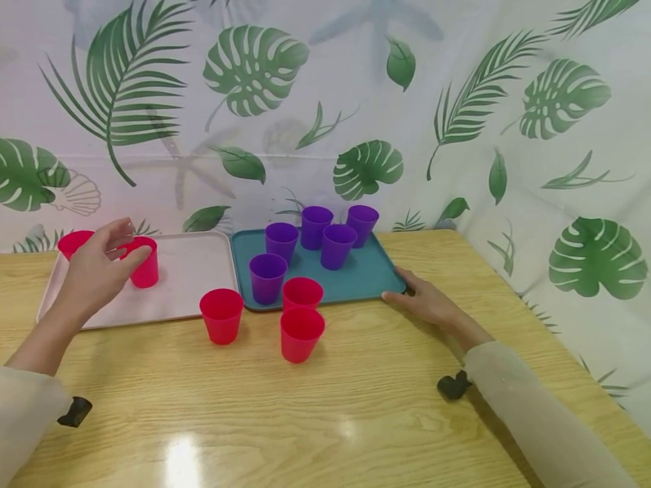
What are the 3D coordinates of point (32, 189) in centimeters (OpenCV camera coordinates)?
(-46.7, -9.7, 51.1)

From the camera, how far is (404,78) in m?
0.57

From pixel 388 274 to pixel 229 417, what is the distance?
0.40 m

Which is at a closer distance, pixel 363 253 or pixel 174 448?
pixel 174 448

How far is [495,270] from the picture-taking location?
754 mm

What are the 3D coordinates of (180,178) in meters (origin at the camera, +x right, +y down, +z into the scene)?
(-0.248, -0.125, 0.578)

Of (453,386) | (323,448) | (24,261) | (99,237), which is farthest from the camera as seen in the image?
(24,261)

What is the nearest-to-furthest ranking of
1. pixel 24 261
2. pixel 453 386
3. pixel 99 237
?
pixel 99 237 → pixel 453 386 → pixel 24 261

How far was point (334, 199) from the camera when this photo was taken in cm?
71.3

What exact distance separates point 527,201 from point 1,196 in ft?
2.92

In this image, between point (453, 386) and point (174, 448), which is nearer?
point (174, 448)

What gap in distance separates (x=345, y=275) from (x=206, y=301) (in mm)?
297

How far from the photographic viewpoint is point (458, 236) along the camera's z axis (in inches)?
33.18

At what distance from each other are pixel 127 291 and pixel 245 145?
0.34 meters

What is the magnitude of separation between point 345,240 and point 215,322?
287 millimetres

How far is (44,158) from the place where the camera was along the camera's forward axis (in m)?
0.49

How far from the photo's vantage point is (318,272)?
0.68 metres

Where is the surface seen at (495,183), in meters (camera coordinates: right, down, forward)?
(0.332, -0.133, 0.738)

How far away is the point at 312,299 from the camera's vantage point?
50.4 cm

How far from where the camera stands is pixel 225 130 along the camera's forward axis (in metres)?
0.54

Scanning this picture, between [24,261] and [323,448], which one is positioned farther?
[24,261]

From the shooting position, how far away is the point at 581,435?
413mm

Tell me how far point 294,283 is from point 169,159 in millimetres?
307
